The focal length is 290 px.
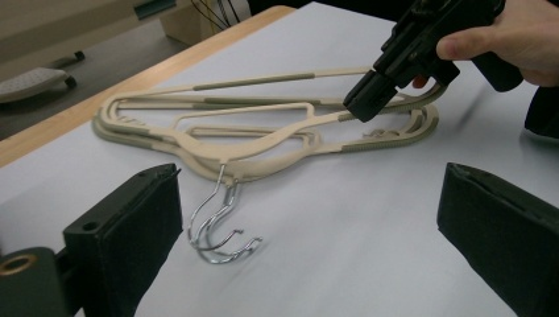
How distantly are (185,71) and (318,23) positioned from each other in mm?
263

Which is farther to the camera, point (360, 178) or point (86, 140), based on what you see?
point (86, 140)

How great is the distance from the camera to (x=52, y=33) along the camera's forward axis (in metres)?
1.115

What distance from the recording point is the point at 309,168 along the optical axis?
0.962 ft

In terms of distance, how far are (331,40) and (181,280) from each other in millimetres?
423

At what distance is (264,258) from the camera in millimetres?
232

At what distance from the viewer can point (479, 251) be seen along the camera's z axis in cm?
7.8

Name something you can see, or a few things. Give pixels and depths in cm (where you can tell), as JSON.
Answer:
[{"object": "hooks", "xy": [230, 197], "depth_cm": 27.5}, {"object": "hanger", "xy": [264, 132]}]

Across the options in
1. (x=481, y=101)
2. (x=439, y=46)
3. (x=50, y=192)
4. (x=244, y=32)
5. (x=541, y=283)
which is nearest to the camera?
(x=541, y=283)

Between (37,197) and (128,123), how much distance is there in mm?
120

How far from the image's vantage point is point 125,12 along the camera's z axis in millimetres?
1267

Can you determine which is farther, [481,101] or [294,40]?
[294,40]

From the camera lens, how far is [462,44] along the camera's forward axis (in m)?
0.209

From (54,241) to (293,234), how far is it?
0.710 feet

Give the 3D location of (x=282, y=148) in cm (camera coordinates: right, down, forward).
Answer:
(0.4, -1.0, 31.5)

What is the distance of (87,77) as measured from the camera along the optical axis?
1639mm

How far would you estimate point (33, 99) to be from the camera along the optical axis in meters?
1.517

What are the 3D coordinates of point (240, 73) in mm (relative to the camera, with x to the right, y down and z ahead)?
(-57, -126, 427)
